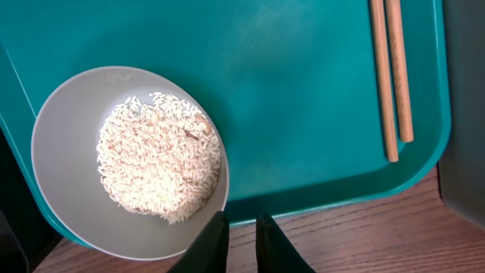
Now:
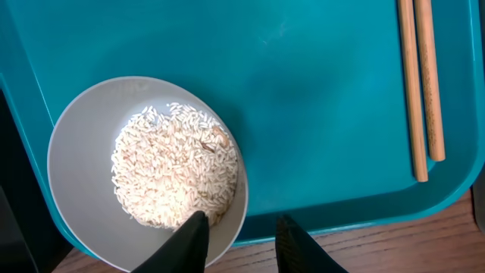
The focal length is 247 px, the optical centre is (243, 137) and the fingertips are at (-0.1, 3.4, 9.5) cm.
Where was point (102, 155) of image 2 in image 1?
[87, 146]
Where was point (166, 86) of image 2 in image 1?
[148, 75]
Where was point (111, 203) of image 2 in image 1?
[98, 193]
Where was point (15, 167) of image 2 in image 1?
out of view
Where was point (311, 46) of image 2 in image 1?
[290, 37]
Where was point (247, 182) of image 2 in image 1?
[228, 168]
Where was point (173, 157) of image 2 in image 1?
[158, 145]
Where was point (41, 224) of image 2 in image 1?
[28, 215]
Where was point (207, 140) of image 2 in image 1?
[190, 128]
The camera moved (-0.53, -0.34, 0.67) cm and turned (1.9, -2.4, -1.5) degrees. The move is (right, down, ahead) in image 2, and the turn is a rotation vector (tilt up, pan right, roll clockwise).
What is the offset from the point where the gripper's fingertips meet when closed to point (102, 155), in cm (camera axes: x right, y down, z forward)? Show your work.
In image 1: (87, 146)
Lens distortion: small
With the camera's turn undone = (87, 146) rotated by (-1.9, 2.4, 1.5) degrees = (101, 150)
Disparity in y = 150 − 155 = -5 px, too small to triangulate
Depth by eye ≈ 17.4 cm
Right of the camera = (x − centre x) × depth / focal length = (102 − 243) × 17.4 / 247 = -9.9 cm
Down from the camera = (y − centre y) × depth / focal length = (155 − 137) × 17.4 / 247 = 1.3 cm
Offset = (right, down, depth) − fingertips = (-9.9, 1.3, 17.4) − (-0.1, 3.4, 9.5) = (-9.8, -2.1, 7.9) cm
Between the fingers? no
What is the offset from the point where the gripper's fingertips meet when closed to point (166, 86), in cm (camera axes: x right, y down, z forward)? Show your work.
In image 1: (148, 75)
Lens distortion: small
With the camera's turn undone = (148, 75) rotated by (-1.9, 2.4, 1.5) degrees = (162, 82)
Disparity in x = 162 − 166 = -4 px, too small to triangulate
Depth by eye ≈ 14.2 cm
Right of the camera = (x − centre x) × depth / focal length = (166 − 243) × 14.2 / 247 = -4.4 cm
Down from the camera = (y − centre y) × depth / focal length = (86 − 137) × 14.2 / 247 = -2.9 cm
Offset = (right, down, depth) − fingertips = (-4.4, -2.9, 14.2) − (-0.1, 3.4, 9.5) = (-4.3, -6.3, 4.7) cm
Between the fingers? no
